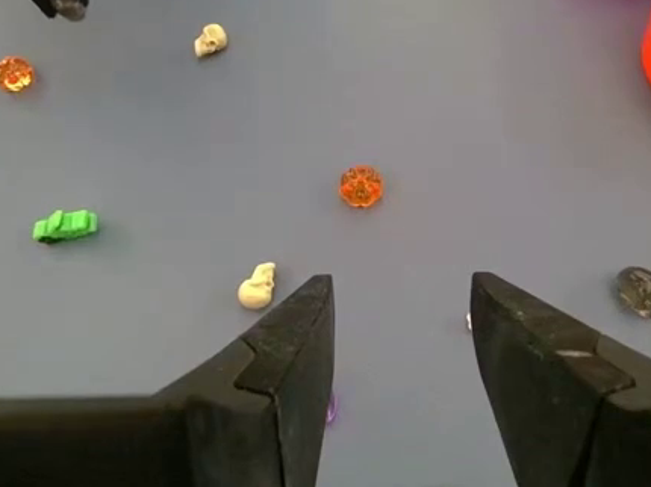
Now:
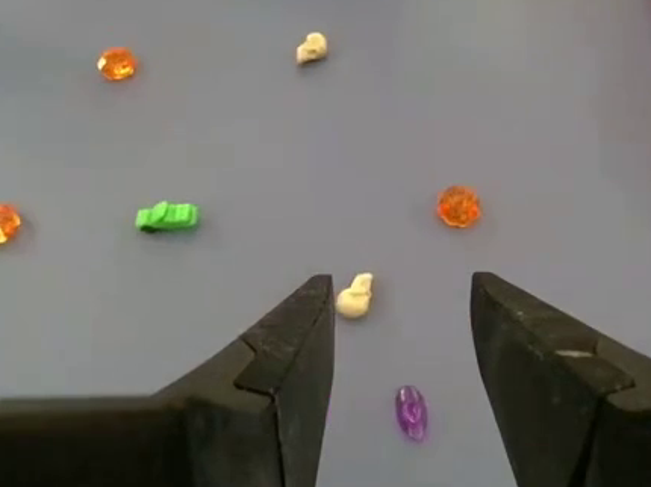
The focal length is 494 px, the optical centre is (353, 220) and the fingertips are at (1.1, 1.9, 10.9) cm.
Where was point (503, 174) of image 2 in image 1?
[406, 149]
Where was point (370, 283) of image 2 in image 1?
[272, 272]
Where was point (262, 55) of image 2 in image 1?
[159, 52]
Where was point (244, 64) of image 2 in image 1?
[142, 62]
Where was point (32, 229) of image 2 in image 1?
out of view
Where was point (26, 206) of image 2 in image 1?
out of view
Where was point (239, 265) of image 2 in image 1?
[141, 268]
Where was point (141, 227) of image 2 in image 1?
[39, 239]
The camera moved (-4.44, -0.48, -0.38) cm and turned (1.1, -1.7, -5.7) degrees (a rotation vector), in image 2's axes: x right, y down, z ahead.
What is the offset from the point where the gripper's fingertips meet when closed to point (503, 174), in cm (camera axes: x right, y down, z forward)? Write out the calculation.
Same point in image 1: (406, 149)
Lens distortion: small
Corrected for the turn = (406, 149) rotated by (-1.1, 1.7, 5.7) degrees = (427, 165)
Shift in x = 427 - 503 = -76 px
Pixels from centre = 427 - 353 = 74 px
Depth = (focal length * move right - pixels from centre * move ahead) / shift = (494 * (-4.44) - 74 * (-0.38)) / (-76) = (-2193.36 - (-28.12)) / (-76) = -2165.24 / (-76) = 28.5 cm
Right of the camera = (x - centre x) * depth / focal length = (503 - 353) * 28.5 / 494 = 8.7 cm
Down from the camera = (y - centre y) * depth / focal length = (174 - 220) * 28.5 / 494 = -2.7 cm
From the fingertips = (right, down, depth) - fingertips = (8.7, -2.7, 28.5) - (1.1, 1.9, 10.9) = (7.6, -4.6, 17.6) cm
Between the fingers? no
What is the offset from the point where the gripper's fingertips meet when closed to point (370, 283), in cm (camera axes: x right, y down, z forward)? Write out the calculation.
Same point in image 1: (272, 272)
Lens distortion: small
Corrected for the turn = (272, 272) rotated by (-1.1, 1.7, 5.7) degrees = (282, 274)
Shift in x = 282 - 370 = -88 px
Pixels from centre = 282 - 353 = -71 px
Depth = (focal length * move right - pixels from centre * move ahead) / shift = (494 * (-4.44) - (-71) * (-0.38)) / (-88) = (-2193.36 - 26.98) / (-88) = -2220.34 / (-88) = 25.2 cm
Right of the camera = (x - centre x) * depth / focal length = (370 - 353) * 25.2 / 494 = 0.9 cm
Down from the camera = (y - centre y) * depth / focal length = (283 - 220) * 25.2 / 494 = 3.2 cm
From the fingertips = (right, down, depth) - fingertips = (0.9, 3.2, 25.2) - (1.1, 1.9, 10.9) = (-0.2, 1.3, 14.3) cm
Between the fingers? no
